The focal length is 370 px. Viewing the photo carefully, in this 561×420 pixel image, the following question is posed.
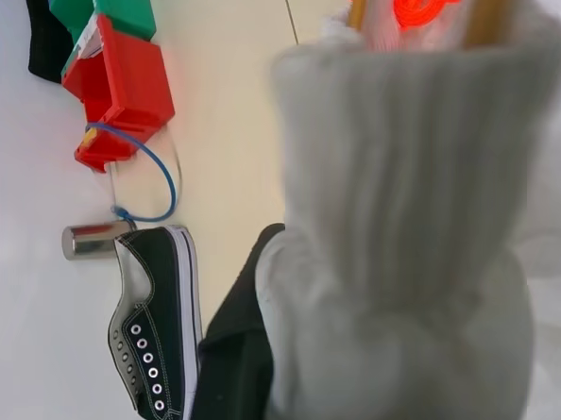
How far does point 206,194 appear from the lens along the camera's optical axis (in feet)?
1.361

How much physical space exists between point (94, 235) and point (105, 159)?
10.5 cm

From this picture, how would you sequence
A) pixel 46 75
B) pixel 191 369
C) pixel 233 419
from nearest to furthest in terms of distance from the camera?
pixel 233 419 → pixel 191 369 → pixel 46 75

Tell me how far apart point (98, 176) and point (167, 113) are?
195 millimetres

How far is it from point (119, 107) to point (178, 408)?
13.05 inches

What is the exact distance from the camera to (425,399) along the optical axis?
7.3cm

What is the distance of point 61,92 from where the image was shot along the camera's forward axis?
562 millimetres

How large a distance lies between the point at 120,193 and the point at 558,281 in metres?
0.545

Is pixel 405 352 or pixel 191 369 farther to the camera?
pixel 191 369

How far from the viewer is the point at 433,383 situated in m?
0.075

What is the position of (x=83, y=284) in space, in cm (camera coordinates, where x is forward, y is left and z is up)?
(51.6, 27.5, -10.5)

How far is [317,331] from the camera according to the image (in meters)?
0.073

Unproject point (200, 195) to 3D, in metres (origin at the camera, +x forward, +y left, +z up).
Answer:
(0.422, 0.091, 0.016)

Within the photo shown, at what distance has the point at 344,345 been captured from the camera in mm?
72

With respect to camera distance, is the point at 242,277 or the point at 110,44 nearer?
the point at 242,277

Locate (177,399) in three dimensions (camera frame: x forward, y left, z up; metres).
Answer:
(0.403, 0.113, -0.209)

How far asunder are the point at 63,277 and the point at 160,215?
0.161m

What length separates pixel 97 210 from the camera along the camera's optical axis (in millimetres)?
556

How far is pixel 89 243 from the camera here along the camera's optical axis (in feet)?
1.626

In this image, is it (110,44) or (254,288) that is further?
(110,44)

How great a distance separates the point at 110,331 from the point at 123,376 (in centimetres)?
5.7

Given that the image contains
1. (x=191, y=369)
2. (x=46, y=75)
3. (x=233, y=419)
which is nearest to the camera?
(x=233, y=419)

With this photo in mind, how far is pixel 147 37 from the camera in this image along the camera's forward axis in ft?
1.595
